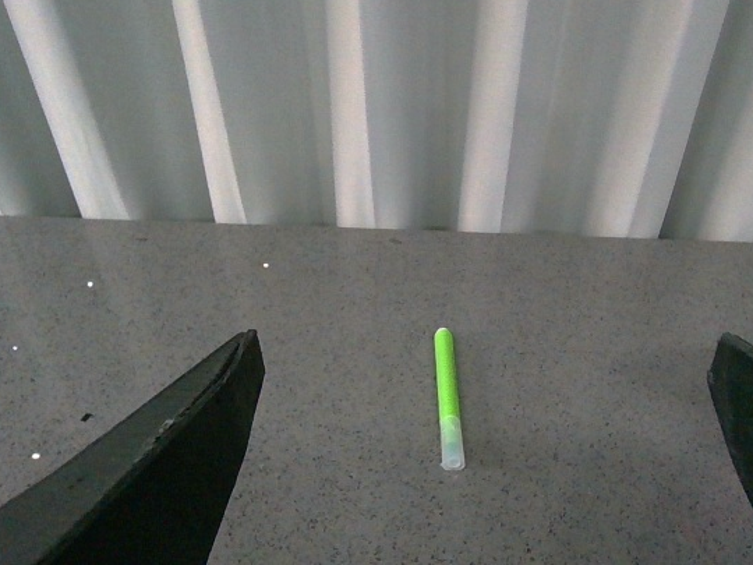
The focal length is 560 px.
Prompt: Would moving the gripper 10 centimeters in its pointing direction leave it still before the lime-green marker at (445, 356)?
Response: Yes

